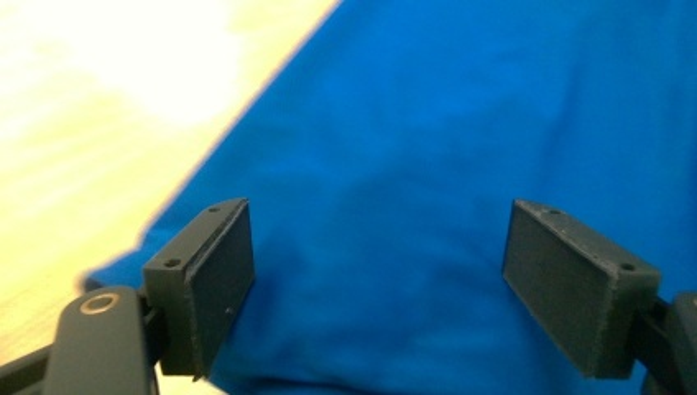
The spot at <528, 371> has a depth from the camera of 85 millimeters.
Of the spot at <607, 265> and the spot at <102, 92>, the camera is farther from the spot at <102, 92>.
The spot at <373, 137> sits 120 millimeters from the camera.
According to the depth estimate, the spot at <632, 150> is 120 millimeters from the camera.
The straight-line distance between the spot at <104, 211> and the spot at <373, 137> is 96 millimeters.
